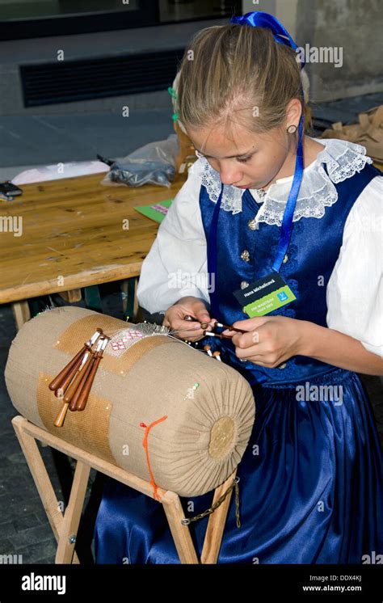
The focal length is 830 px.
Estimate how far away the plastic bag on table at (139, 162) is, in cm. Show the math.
Endpoints: (110, 166), (176, 166)
True span ≈ 27.1 cm
Span in the image = 176 - 110 = 66 px
Depth = focal length * true span / span in the image = 830 * 27.1 / 66 = 340.8 cm
